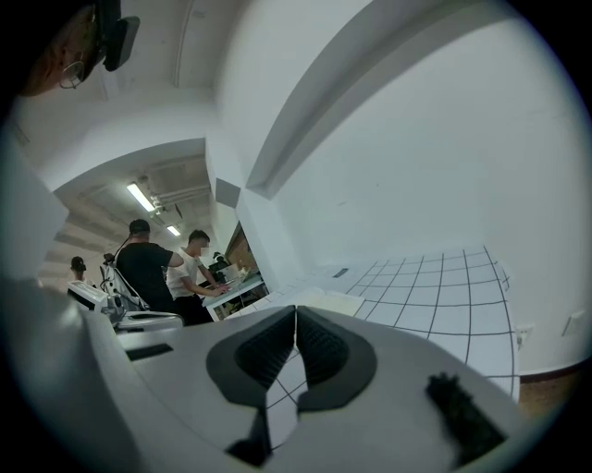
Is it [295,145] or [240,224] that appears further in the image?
[240,224]

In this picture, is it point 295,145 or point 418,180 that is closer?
point 418,180

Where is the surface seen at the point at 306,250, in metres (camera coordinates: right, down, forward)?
(0.056, 0.095, 0.910)

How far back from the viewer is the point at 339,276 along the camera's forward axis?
56.2cm

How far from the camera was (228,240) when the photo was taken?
2751mm

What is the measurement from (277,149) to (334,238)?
0.585 meters

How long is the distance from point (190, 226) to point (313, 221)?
5.325 metres

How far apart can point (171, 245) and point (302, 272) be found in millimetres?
5334

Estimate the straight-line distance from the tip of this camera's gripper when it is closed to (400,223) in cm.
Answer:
48.9

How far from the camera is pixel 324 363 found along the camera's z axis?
0.200 feet

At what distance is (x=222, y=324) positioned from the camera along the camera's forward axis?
0.066m

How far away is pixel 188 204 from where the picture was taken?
10.951ft

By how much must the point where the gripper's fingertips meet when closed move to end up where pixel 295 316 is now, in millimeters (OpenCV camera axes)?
(5, 7, -10)

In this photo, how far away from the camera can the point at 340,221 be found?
2.049 feet

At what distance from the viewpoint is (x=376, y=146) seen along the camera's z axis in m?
0.393

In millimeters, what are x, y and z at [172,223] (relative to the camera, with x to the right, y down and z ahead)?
(-4054, -433, 3603)

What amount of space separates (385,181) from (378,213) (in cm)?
12.0

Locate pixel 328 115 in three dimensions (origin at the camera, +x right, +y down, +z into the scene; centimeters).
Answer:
(12.8, -50.5, 47.0)

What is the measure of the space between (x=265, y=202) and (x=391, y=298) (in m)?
0.990

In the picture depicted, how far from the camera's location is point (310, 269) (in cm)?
95.1

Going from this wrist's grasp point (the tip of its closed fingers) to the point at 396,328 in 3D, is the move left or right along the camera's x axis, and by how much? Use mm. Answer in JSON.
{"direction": "right", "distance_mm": 187}

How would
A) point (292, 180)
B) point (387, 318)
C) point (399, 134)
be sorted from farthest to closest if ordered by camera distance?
1. point (292, 180)
2. point (399, 134)
3. point (387, 318)

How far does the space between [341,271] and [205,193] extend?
3612mm

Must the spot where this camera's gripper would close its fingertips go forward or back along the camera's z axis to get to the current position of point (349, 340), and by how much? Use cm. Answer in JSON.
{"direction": "back", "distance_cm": 5.2}

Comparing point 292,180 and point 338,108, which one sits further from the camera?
point 292,180

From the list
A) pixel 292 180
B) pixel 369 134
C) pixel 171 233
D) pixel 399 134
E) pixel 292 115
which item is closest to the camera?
pixel 399 134

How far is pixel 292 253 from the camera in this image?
1061 mm
